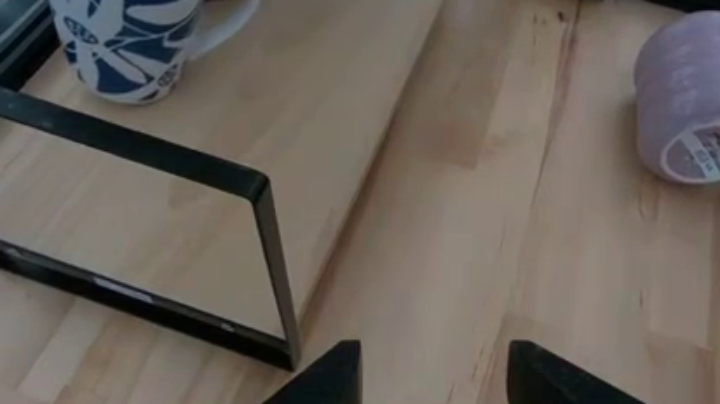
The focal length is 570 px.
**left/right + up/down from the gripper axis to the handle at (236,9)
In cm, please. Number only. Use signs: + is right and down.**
-10.9, -9.1

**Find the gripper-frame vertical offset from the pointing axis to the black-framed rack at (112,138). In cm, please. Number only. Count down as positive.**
-3.5

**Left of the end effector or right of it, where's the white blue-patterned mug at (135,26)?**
left

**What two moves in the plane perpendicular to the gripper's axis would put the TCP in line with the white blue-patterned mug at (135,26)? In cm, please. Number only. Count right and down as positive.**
-15.0, -7.8

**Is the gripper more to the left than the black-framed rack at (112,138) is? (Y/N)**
N.

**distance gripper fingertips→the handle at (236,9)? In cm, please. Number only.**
32.3

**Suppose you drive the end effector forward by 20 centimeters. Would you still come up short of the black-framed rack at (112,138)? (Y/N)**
N.

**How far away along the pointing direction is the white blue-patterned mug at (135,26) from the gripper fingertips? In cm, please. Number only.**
23.3

